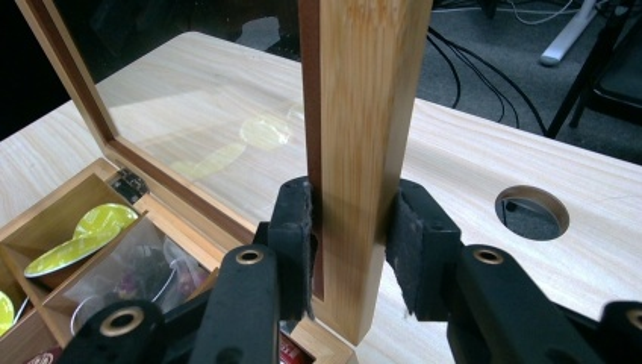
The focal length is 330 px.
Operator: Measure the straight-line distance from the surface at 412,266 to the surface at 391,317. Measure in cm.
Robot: About 15.6 cm
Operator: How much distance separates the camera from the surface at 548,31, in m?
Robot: About 1.453 m
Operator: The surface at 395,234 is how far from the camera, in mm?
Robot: About 90 mm
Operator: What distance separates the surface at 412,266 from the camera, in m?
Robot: About 0.079 m
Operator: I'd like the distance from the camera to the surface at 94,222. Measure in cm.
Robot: About 23.7 cm
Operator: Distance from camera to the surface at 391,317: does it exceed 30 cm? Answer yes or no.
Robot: No
